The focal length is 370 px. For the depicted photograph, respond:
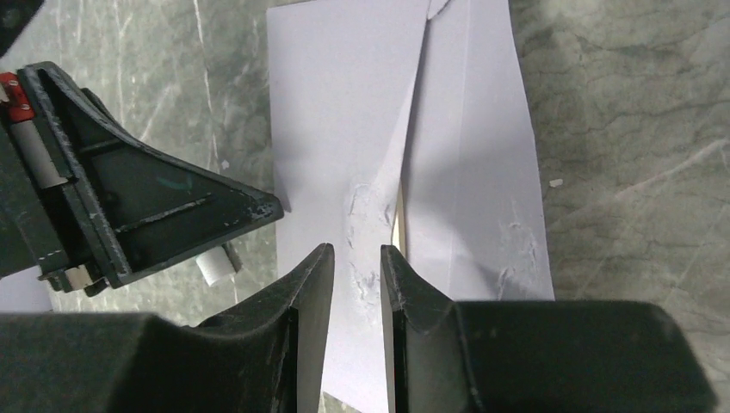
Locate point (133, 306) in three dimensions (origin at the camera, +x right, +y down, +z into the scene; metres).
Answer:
(-0.254, 0.108, 0.393)

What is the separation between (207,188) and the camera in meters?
0.188

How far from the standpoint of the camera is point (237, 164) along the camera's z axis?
0.799 ft

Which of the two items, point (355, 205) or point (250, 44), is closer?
point (355, 205)

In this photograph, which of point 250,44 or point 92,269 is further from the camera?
point 250,44

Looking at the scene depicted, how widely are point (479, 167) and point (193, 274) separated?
255mm

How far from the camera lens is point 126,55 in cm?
29.8

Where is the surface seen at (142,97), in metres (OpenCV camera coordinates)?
(-0.183, -0.086, 0.296)

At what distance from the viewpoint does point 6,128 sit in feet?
0.482

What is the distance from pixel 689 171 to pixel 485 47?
0.260 feet

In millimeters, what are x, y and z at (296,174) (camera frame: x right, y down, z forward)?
(-43, -17, 212)

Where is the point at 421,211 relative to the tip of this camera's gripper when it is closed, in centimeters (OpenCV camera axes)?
(2.8, -1.6, 2.0)

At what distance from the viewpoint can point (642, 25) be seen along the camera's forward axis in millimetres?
115

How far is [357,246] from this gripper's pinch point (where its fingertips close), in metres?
0.045

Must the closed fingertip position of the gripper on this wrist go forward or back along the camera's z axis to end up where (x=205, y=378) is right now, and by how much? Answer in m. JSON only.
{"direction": "back", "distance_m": 0.103}

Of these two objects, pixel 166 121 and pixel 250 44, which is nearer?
pixel 250 44

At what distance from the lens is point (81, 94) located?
16.3 cm

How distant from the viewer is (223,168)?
0.252m

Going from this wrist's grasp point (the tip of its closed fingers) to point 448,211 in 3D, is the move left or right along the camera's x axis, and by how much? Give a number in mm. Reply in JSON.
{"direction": "right", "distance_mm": 39}

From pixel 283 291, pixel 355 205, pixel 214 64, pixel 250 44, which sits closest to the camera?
pixel 283 291

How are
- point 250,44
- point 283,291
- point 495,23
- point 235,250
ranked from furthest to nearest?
point 235,250 → point 250,44 → point 495,23 → point 283,291

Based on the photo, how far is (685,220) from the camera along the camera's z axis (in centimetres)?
11.8

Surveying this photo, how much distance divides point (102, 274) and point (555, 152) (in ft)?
0.625

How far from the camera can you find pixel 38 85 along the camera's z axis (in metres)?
0.153

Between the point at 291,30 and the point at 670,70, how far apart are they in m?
0.164

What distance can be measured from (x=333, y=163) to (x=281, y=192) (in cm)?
4.5

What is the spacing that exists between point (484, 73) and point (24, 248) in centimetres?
20.4
